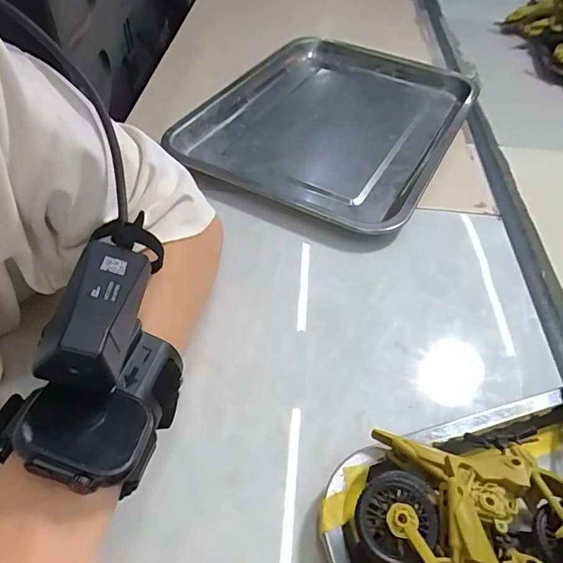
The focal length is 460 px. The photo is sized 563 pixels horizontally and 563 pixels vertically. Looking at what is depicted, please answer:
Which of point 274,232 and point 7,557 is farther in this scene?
point 274,232

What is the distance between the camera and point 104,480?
0.179m

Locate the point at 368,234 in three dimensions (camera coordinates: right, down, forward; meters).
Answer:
(0.074, -0.040, 0.390)

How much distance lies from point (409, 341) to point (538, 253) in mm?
172

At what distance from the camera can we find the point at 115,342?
190mm

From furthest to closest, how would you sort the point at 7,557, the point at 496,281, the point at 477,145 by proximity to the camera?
the point at 477,145
the point at 496,281
the point at 7,557

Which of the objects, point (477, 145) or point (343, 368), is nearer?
point (343, 368)

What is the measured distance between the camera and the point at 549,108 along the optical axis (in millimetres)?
651

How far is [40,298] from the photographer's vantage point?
31.0cm

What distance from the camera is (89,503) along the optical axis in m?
0.187

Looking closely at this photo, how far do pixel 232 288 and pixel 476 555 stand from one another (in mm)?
237

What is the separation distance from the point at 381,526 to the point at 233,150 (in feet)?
1.246

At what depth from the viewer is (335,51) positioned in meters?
0.607

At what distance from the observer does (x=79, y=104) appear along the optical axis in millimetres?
245

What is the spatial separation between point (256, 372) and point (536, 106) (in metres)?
0.599

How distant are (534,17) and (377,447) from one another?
813 millimetres

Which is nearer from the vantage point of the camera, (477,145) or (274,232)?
(274,232)

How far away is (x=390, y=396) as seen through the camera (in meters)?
0.308

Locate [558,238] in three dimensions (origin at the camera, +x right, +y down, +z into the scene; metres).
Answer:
(0.308, -0.048, 0.505)

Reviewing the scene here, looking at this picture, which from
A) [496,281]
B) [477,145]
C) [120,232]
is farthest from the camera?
[477,145]

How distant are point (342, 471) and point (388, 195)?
277 mm

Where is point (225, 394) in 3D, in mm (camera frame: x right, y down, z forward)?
(-37, 76, 307)

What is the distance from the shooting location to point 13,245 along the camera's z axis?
0.777 ft
